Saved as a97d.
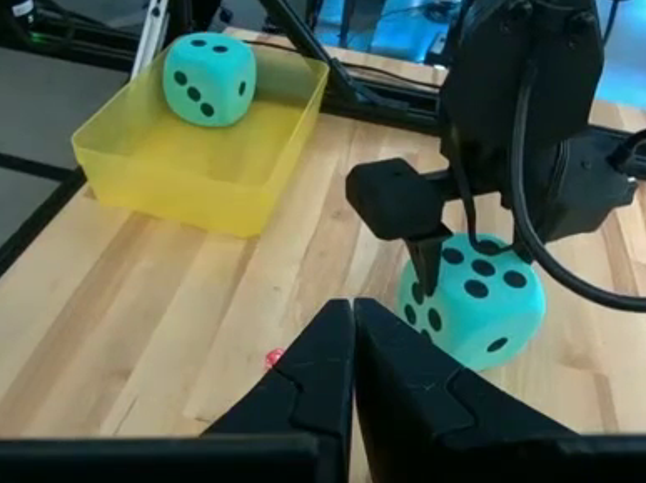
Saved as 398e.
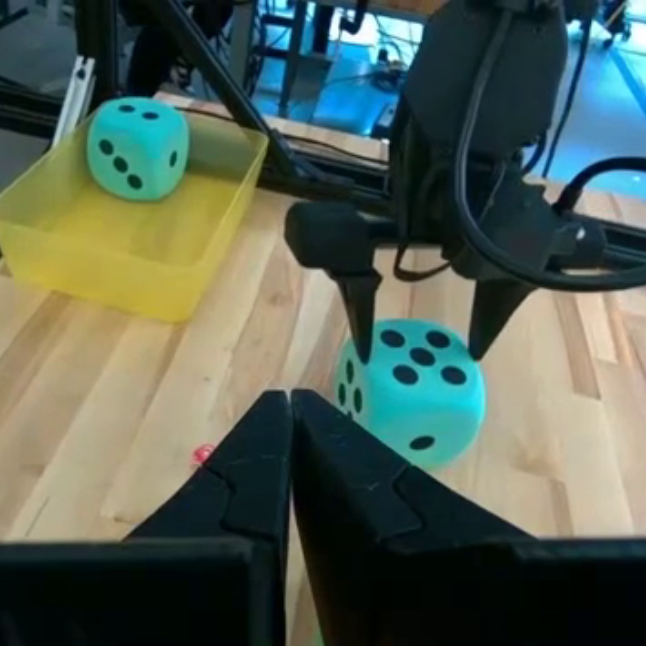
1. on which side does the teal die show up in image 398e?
Left
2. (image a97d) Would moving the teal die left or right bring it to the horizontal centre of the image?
Right
